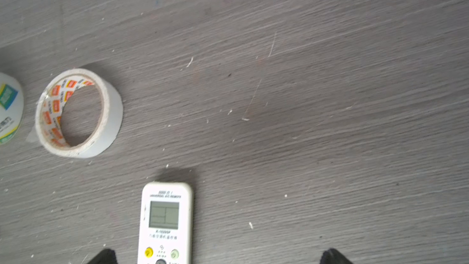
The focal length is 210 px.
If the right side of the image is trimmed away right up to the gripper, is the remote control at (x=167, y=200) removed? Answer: No
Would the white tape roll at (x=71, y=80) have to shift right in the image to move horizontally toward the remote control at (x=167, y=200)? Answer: Yes
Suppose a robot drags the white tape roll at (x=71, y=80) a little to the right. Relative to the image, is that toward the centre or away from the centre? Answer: Toward the centre
